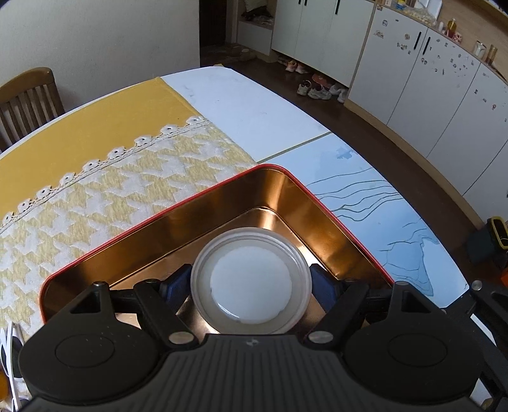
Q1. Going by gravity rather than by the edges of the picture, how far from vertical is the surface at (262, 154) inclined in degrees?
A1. 90

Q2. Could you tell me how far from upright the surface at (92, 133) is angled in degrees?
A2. 89

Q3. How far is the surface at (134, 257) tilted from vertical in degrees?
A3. 1

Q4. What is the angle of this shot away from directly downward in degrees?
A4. 36

